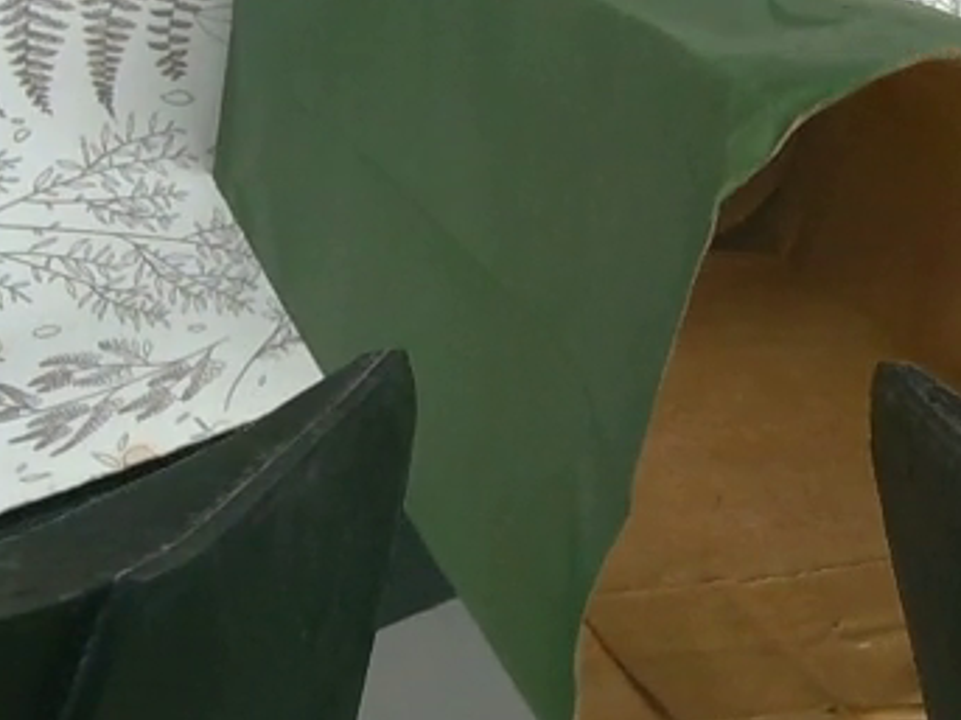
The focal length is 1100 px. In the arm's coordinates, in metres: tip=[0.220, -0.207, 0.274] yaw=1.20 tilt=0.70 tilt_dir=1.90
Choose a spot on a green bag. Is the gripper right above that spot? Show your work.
Green bag: at (497, 105)
Where the gripper would land: (597, 340)
Gap right in the image ≈ 0.011 m, after correcting for the viewing angle (in raw pixels, the point is left of the landing spot)
Gap up in the image ≈ 0.017 m
Image right, in the arm's axes = (cos(yaw), sin(yaw)) = (cos(1.20), sin(1.20)) = (0.362, 0.932)
Image up, in the arm's axes = (-sin(yaw), cos(yaw)) = (-0.932, 0.362)
Move = gap right × image right + gap up × image up = 0.011 × (0.362, 0.932) + 0.017 × (-0.932, 0.362) = (-0.012, 0.016) m
New position = tip + move = (0.220, -0.207) + (-0.012, 0.016) = (0.208, -0.191) m
Length of the move = √((-0.012)² + 0.016²) = 0.02000 m
Lined up (within 0.02 m)? 0.02000 ≥ 0.02, so no
